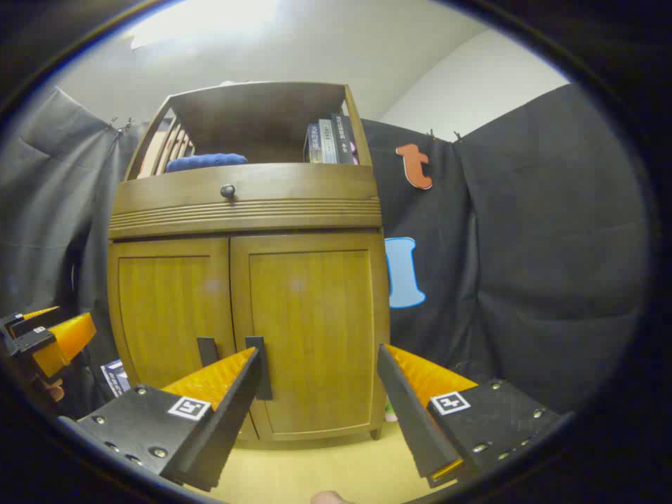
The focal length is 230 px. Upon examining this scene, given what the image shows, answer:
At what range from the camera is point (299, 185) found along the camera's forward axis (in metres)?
0.388

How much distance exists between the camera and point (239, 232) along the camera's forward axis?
0.356 m

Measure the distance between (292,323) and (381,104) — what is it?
8.443 feet

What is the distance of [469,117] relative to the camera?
3.428 ft

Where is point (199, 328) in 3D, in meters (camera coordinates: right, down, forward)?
(-0.231, 0.149, 0.310)

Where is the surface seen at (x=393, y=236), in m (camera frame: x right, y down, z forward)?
(0.224, -0.067, 0.856)

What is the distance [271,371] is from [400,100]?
2543 millimetres

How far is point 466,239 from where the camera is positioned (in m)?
0.943

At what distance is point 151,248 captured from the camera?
0.994 ft

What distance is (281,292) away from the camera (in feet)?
1.157

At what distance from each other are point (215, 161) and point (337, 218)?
29.0 centimetres

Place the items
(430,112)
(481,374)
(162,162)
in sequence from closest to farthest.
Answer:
(162,162) → (481,374) → (430,112)

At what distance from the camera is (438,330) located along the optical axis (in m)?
0.842

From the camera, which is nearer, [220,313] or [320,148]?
[220,313]

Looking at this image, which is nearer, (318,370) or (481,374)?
(318,370)

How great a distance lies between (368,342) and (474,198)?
40.71 inches

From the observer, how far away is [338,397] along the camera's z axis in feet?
1.116
